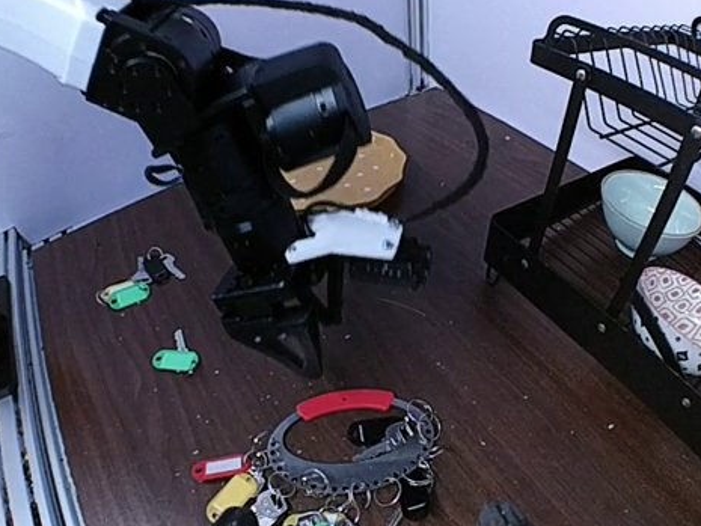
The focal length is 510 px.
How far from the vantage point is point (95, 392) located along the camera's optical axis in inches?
17.42

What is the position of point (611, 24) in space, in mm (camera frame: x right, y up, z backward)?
(317, 290, -522)

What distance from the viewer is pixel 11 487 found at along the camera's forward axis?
365mm

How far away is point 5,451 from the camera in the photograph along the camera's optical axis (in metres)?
0.392

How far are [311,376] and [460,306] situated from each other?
0.569 ft

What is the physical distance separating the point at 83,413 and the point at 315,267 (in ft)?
0.907

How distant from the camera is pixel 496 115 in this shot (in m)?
0.768

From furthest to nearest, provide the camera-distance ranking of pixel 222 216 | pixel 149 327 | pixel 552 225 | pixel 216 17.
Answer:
pixel 216 17, pixel 552 225, pixel 149 327, pixel 222 216

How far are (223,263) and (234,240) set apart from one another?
0.770ft

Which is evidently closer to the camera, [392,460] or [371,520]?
[371,520]

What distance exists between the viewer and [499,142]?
2.301 ft

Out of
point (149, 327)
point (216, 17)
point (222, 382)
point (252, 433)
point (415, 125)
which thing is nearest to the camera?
point (252, 433)

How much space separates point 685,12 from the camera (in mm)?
431

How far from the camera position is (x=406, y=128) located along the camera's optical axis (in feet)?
2.434

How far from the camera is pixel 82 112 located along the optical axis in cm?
62.2

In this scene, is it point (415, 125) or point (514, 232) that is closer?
point (514, 232)

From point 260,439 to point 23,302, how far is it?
360 mm

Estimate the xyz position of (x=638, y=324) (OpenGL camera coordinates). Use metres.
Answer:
(0.235, -0.051, -0.371)

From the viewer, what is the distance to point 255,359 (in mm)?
462

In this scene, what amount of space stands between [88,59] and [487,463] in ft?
1.286

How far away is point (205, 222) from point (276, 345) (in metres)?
0.105

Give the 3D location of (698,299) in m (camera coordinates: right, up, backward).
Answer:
(0.322, -0.035, -0.398)
